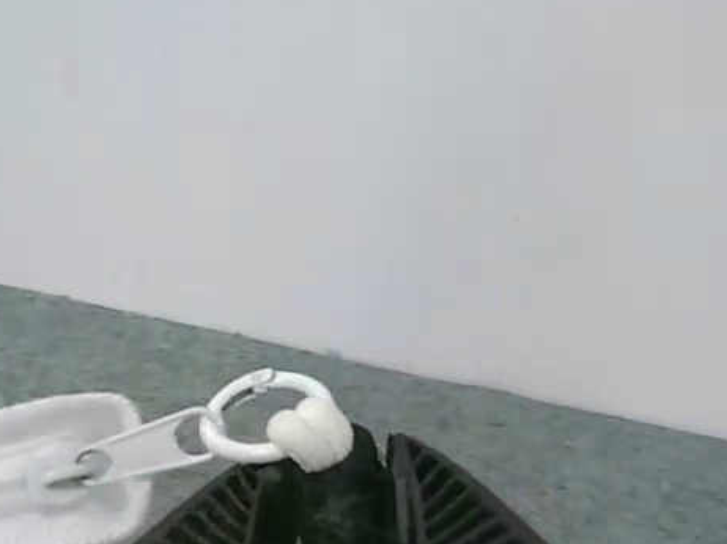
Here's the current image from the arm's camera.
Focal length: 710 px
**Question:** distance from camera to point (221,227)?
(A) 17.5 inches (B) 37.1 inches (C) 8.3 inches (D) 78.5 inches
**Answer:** A

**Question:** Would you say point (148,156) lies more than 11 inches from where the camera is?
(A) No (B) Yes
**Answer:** B

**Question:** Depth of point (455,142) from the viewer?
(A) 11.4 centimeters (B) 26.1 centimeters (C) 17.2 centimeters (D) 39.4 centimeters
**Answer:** D

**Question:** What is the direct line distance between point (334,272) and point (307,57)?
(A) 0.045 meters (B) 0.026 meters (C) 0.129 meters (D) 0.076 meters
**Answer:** C

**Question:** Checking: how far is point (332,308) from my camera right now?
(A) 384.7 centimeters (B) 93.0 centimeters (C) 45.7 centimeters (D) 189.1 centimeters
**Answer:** C

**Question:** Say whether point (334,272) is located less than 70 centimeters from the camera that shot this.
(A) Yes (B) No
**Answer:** A

